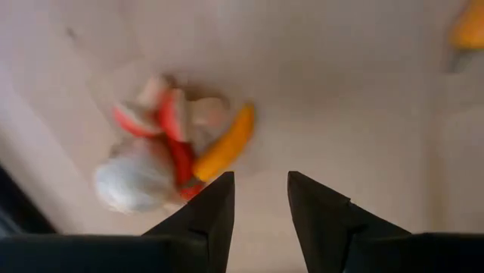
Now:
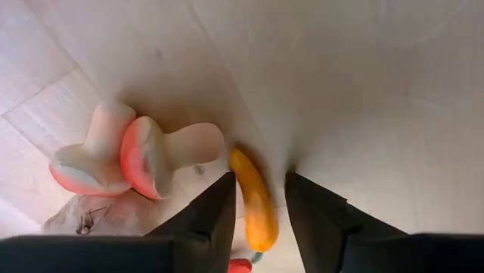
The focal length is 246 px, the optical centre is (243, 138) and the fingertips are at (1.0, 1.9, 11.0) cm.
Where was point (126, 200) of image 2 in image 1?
[158, 142]
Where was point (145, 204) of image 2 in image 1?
[170, 145]
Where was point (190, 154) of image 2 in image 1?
[203, 116]
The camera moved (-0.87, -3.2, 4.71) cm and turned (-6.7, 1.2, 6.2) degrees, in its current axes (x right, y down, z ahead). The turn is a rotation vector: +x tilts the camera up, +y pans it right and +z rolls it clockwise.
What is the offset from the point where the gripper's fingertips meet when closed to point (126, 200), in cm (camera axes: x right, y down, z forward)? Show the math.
Match in image 1: (158, 142)
Lens distortion: small
Without the rotation = (158, 142) rotated by (6.7, -1.2, -6.2) degrees = (151, 123)
Parallax in y = 123 − 200 = -77 px
Pixels from centre = 123 − 138 = -15 px
Depth = (focal length × move down − pixels from centre × move ahead) / parallax = (246 × (-3.2) − (-15) × 4.71) / (-77) = (-787.2 − (-70.65)) / (-77) = -716.55 / (-77) = 9.3 cm
Right of the camera = (x − centre x) × depth / focal length = (126 − 243) × 9.3 / 246 = -4.4 cm
Down from the camera = (y − centre y) × depth / focal length = (200 − 138) × 9.3 / 246 = 2.3 cm
Offset = (right, down, depth) − fingertips = (-4.4, 2.3, 9.3) − (1.0, 1.9, 11.0) = (-5.4, 0.4, -1.7) cm
Is that point where the fingertips would close? no
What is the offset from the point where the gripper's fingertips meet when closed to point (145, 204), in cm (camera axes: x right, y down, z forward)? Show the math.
Match in image 1: (170, 145)
Lens distortion: small
Without the rotation = (170, 145) rotated by (6.7, -1.2, -6.2) degrees = (164, 124)
Parallax in y = 124 − 204 = -80 px
Pixels from centre = 124 − 138 = -14 px
Depth = (focal length × move down − pixels from centre × move ahead) / parallax = (246 × (-3.2) − (-14) × 4.71) / (-80) = (-787.2 − (-65.94)) / (-80) = -721.26 / (-80) = 9.0 cm
Right of the camera = (x − centre x) × depth / focal length = (145 − 243) × 9.0 / 246 = -3.6 cm
Down from the camera = (y − centre y) × depth / focal length = (204 − 138) × 9.0 / 246 = 2.4 cm
Offset = (right, down, depth) − fingertips = (-3.6, 2.4, 9.0) − (1.0, 1.9, 11.0) = (-4.6, 0.5, -2.0) cm
Is that point where the fingertips would close? maybe
